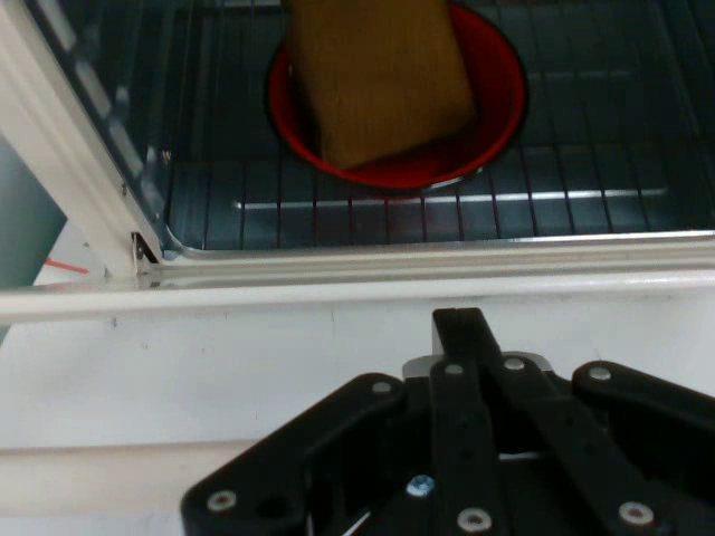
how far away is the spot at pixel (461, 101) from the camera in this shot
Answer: about 0.432 metres
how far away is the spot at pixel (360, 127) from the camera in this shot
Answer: about 0.422 metres
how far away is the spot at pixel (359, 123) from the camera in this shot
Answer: about 0.422 metres
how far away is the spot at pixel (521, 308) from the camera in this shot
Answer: about 0.465 metres
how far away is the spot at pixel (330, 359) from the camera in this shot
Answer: about 0.451 metres
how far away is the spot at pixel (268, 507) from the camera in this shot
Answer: about 0.106 metres
